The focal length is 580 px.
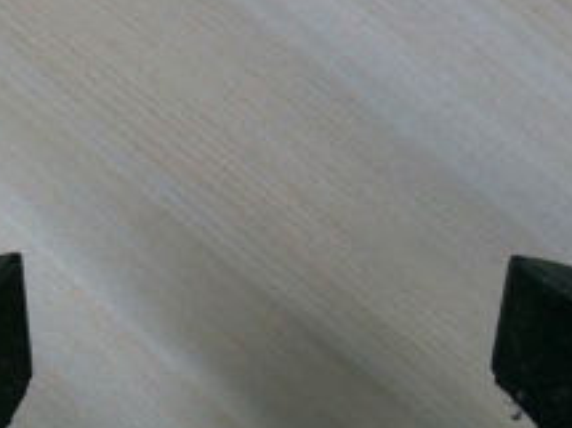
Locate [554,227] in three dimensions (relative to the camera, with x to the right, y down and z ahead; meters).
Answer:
(0.065, 0.004, 0.150)

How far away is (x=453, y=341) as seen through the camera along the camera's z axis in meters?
0.147

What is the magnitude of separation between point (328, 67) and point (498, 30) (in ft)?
0.140

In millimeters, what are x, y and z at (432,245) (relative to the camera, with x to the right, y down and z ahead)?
(36, 8, 149)

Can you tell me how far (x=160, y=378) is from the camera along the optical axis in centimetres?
14.4

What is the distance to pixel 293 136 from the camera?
150 millimetres

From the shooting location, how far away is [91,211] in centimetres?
14.6

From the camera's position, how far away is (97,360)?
144 millimetres

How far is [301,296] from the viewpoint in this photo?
14.7cm

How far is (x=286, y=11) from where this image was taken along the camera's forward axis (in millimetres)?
152

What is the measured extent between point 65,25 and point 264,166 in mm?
65

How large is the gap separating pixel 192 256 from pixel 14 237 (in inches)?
1.89

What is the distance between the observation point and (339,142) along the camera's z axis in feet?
0.492

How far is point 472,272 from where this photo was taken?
5.86 inches

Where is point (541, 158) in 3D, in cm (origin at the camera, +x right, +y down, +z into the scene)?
(6.2, -1.3, 15.2)

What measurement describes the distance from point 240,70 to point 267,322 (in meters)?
0.065

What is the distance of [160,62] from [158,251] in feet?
0.161
